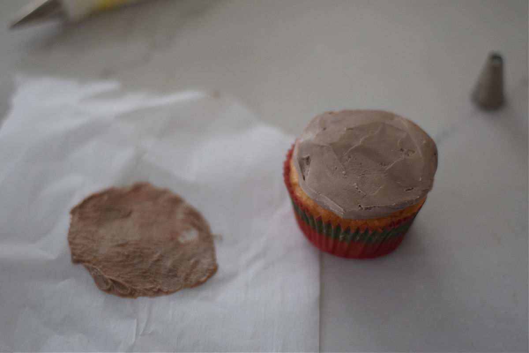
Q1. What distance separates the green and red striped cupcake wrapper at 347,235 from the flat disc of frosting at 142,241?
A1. 9.6 centimeters

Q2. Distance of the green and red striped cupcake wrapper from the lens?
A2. 31.8 centimeters

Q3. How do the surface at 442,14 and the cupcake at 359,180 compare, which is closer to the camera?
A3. The cupcake at 359,180

